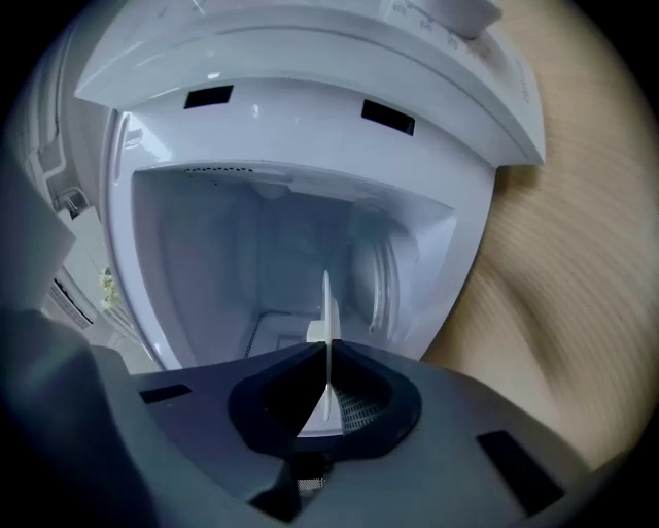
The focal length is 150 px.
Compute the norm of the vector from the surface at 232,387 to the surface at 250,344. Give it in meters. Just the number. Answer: 0.277
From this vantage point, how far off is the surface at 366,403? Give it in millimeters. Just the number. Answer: 68
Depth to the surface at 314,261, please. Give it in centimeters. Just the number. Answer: 31.5
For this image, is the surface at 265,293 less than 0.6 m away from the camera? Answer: Yep.
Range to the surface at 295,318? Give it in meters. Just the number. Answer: 0.373
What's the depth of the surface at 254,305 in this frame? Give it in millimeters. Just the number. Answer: 328
